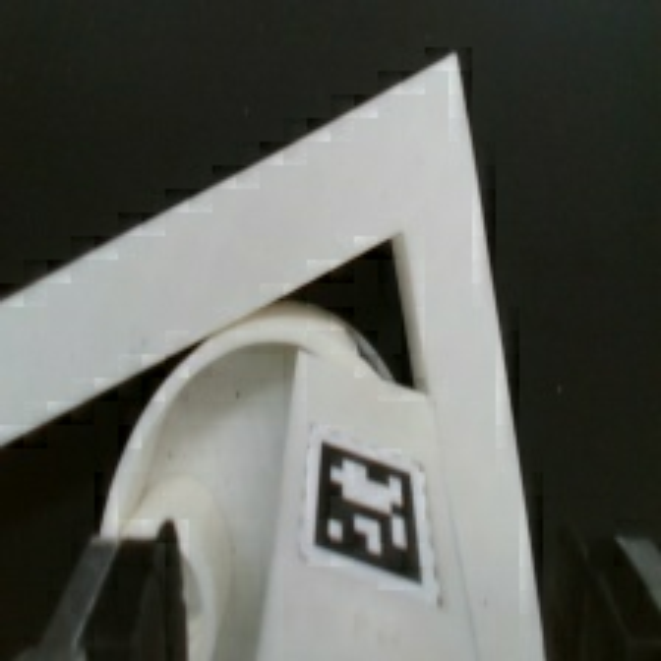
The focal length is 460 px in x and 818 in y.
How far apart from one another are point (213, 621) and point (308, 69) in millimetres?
96

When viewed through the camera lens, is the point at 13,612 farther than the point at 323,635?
Yes

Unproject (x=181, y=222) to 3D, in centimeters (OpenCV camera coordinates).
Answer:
(-3.9, -1.5, 11.8)

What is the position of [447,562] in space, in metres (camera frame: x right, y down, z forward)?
(0.021, 0.025, 0.087)

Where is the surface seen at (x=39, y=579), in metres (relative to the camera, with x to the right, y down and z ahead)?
(-0.099, 0.048, 0.156)

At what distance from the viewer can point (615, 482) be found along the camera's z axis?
15.8 centimetres

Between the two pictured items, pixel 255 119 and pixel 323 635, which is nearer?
pixel 323 635

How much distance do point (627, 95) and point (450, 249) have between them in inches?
2.94

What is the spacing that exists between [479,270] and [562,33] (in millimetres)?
60

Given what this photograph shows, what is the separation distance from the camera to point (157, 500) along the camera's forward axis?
5.29 inches

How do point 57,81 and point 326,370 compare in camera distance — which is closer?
point 326,370

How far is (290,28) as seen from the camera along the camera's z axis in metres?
0.14

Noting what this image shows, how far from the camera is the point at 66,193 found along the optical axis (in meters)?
0.15

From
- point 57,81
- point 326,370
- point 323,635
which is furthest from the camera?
point 57,81

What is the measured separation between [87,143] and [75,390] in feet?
0.16

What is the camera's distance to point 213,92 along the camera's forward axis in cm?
14.5

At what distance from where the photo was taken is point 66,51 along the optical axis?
14.4cm

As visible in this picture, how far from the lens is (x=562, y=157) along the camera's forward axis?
149mm

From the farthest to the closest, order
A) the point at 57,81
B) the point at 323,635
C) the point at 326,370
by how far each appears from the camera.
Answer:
the point at 57,81 > the point at 326,370 > the point at 323,635

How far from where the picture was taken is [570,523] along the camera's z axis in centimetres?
15.8

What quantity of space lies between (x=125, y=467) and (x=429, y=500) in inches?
3.17

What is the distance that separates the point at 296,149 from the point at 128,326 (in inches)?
1.98

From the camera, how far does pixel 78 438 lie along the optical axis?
0.15m
